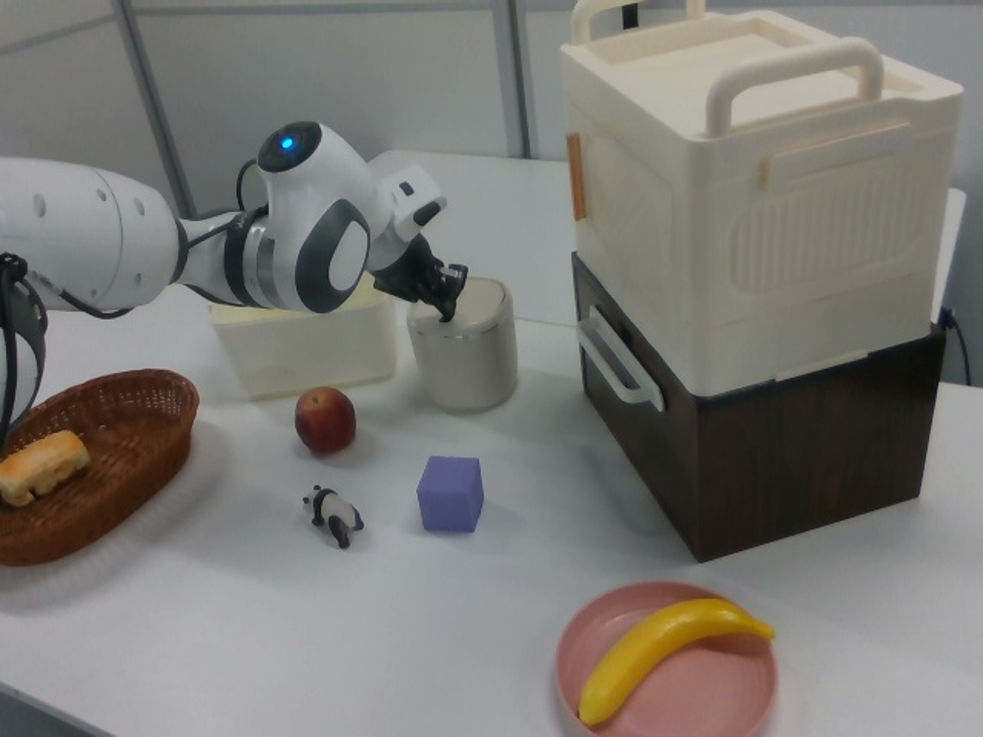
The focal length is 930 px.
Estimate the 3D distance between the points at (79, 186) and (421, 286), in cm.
48.4
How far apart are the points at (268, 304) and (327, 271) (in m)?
0.08
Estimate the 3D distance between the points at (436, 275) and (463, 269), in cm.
3.3
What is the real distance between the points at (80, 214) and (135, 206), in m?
0.05
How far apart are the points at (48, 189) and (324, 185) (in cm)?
29.6
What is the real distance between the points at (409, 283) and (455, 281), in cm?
5.8
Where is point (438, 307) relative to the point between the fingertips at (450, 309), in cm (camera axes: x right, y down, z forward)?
-1.4, 0.0, -2.5
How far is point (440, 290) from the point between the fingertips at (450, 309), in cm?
5.1
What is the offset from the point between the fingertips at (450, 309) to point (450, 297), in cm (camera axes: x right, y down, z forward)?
0.3, -1.0, -6.8
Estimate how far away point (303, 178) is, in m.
0.87
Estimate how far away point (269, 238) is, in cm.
88.8
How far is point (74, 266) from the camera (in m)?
0.65
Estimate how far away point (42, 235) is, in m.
0.62
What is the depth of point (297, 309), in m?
0.91
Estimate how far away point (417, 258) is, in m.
1.04
